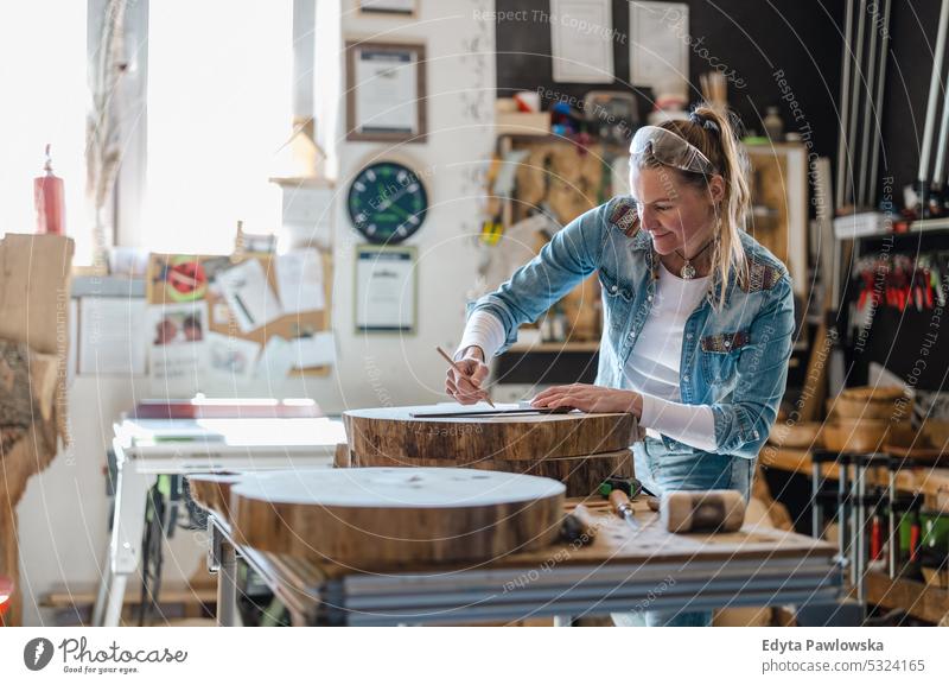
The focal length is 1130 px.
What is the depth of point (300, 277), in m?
3.772
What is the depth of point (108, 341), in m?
3.646
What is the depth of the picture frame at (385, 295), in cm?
382.0
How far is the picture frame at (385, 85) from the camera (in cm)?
375.0
